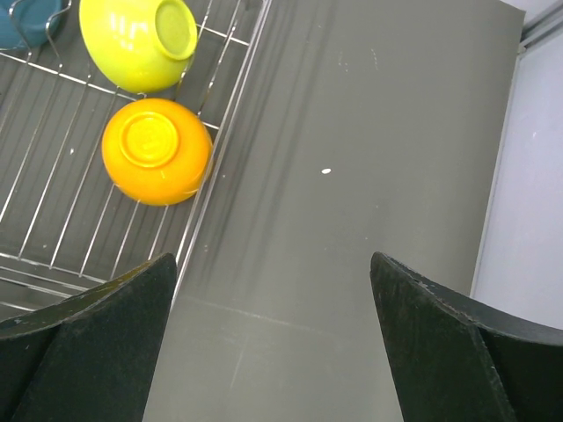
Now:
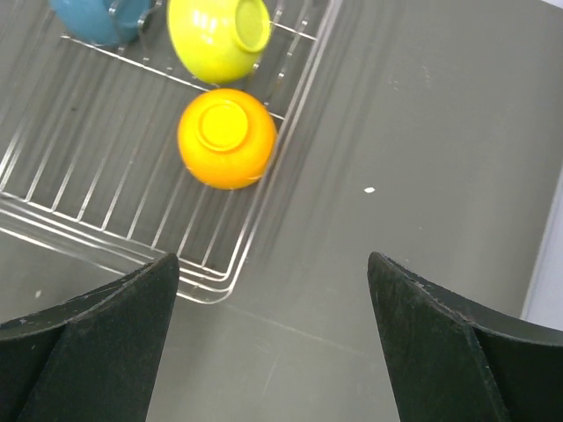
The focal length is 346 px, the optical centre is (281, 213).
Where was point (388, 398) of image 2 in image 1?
[356, 375]
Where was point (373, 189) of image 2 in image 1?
[329, 170]
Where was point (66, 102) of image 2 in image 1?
out of view
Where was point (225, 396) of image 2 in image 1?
[192, 391]
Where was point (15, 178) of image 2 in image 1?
out of view
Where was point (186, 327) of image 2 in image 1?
hidden
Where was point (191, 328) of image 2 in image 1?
hidden
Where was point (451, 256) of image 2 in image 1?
[407, 231]
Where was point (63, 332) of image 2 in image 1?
on the gripper
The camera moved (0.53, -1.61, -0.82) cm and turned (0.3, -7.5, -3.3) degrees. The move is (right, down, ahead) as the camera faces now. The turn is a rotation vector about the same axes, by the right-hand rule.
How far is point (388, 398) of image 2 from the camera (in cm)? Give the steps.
In image 1: (356, 375)
Lens distortion: small
Corrected for the turn = (356, 375) rotated by (-0.3, 7.5, 3.3) degrees = (395, 389)
Disparity in y = 389 - 398 = -9 px, too small to triangulate
Estimated depth ≈ 40.5 cm
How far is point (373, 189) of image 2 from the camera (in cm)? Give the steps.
In image 1: (329, 170)
Lens distortion: small
Corrected for the turn = (329, 170) rotated by (-0.3, 7.5, 3.3) degrees = (379, 175)
Disparity in y = 175 - 189 = -14 px
Pixels from centre = 175 - 213 = -38 px
Depth = (focal length * move down - pixels from centre * move ahead) / disparity = (346 * (-1.61) - (-38) * (-0.82)) / (-14) = (-557.06 - 31.16) / (-14) = -588.22 / (-14) = 42.0 cm
